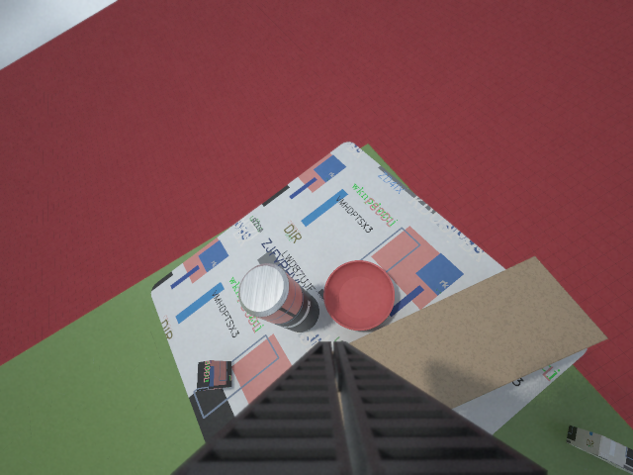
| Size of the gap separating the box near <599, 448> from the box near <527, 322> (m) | 0.063 |
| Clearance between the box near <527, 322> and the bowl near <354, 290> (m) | 0.012 |
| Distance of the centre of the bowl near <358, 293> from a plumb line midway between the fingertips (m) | 0.080 |
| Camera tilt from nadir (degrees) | 29 |
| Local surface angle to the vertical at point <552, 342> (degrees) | 90 |
